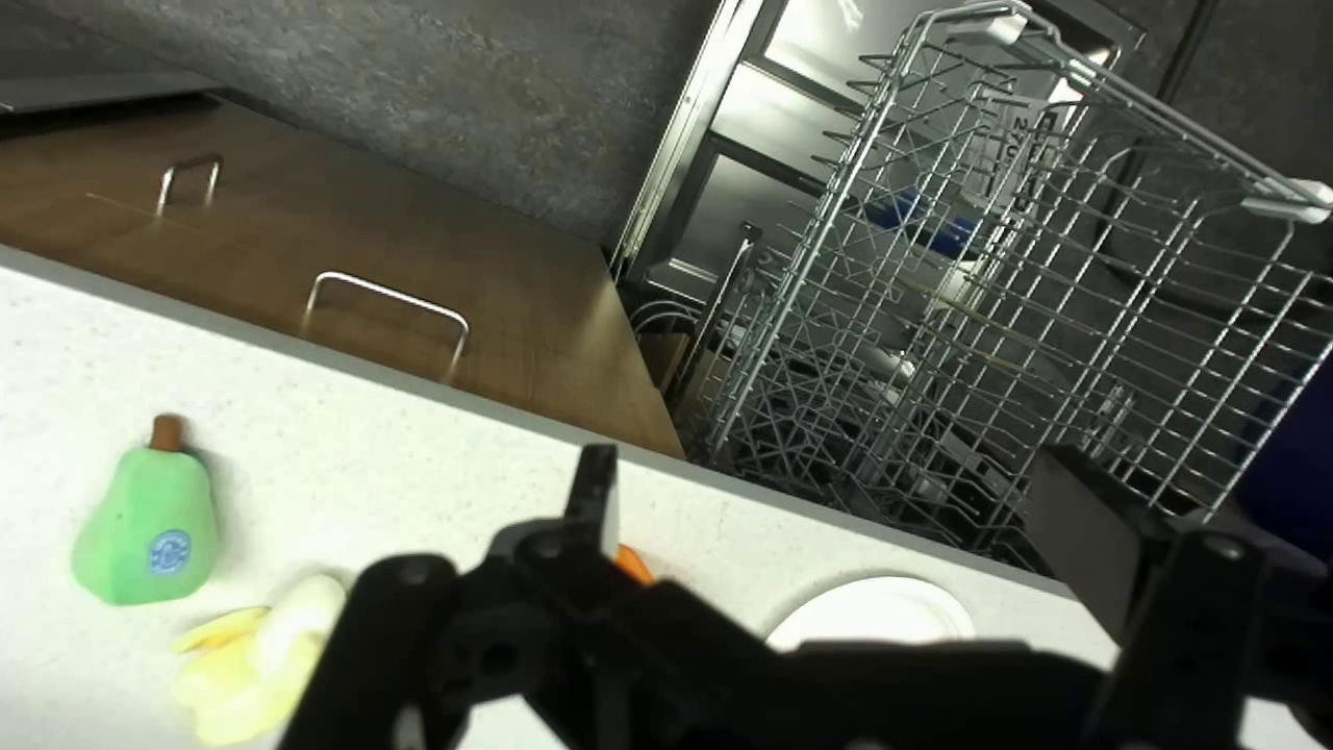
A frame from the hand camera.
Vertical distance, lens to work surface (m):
0.43
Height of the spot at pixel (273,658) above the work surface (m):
0.05
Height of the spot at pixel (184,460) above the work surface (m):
0.02
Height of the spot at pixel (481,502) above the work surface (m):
0.00
